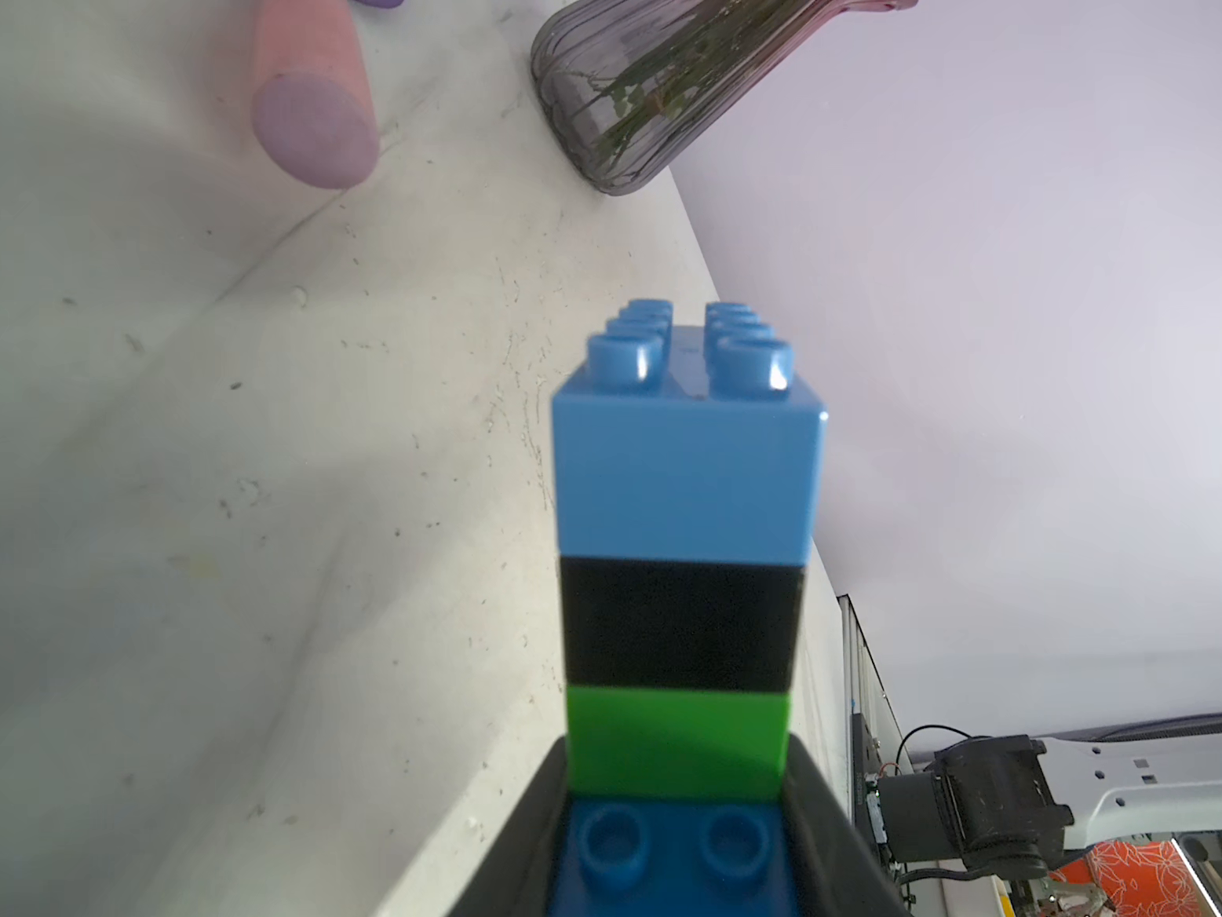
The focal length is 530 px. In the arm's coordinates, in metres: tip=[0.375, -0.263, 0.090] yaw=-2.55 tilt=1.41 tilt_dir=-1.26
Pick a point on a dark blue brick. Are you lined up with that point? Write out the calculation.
Dark blue brick: at (673, 864)
Going straight down, the gripper lands at: (409, 820)
Error right in the image ≈ -0.014 m (measured parallel to the ground, though from here the point appears right of the landing spot)
Error up in the image ≈ -0.017 m
Image right, in the arm's axes = (cos(yaw), sin(yaw)) = (cos(-2.55), sin(-2.55)) = (-0.830, -0.558)
Image up, in the arm's axes = (-sin(yaw), cos(yaw)) = (0.558, -0.830)
Move = error right × image right + error up × image up = -0.014 × (-0.830, -0.558) + (-0.017) × (0.558, -0.830) = (0.002, 0.022) m
Goal = tip + move = (0.375, -0.263) + (0.002, 0.022) = (0.377, -0.241) m
Distance to move = √(0.002² + 0.022²) = 0.022 m
Lined up (within 0.02 m)? 0.022 ≥ 0.02, so no
